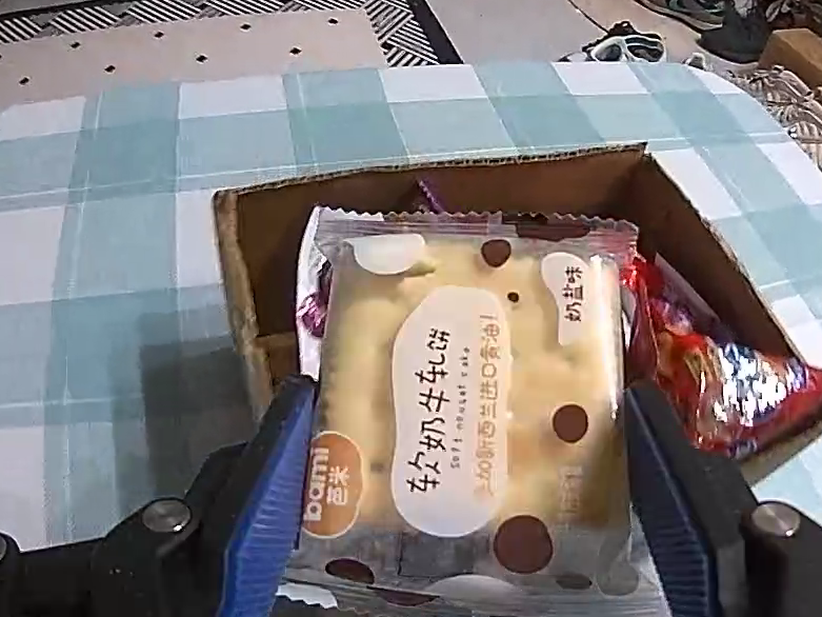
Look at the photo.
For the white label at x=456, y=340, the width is 0.8 inches.
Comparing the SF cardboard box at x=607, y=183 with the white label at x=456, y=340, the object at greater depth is the SF cardboard box.
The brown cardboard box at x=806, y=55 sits 67.1 inches from the camera.
